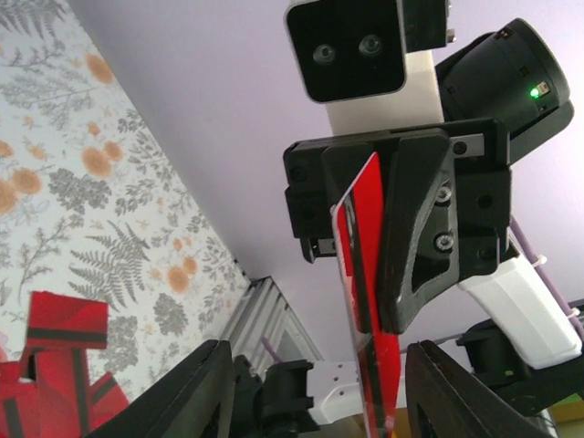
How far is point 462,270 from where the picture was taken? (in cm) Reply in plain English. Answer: Point 462,270 sits about 17.2 cm away.
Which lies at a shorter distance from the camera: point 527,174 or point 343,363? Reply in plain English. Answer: Looks like point 343,363.
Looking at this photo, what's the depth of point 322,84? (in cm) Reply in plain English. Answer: Depth: 16.0 cm.
